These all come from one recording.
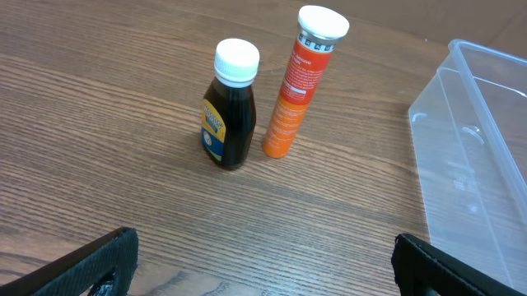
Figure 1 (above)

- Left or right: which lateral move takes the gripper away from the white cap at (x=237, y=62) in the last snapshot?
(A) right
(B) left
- (A)
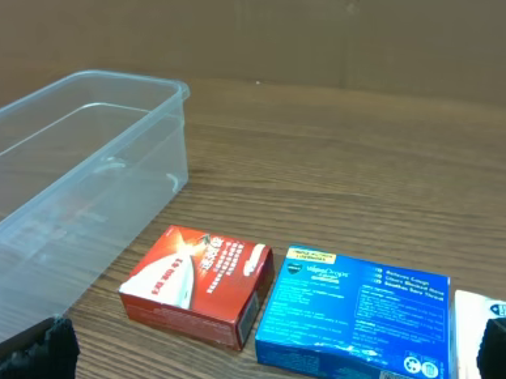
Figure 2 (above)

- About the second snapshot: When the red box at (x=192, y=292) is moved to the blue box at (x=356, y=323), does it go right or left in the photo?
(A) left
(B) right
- (B)
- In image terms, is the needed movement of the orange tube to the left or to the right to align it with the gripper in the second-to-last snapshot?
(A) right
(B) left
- (B)
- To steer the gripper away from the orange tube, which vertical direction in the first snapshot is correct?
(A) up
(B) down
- (B)
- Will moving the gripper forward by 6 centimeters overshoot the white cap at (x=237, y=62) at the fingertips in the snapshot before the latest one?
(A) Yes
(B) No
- (B)
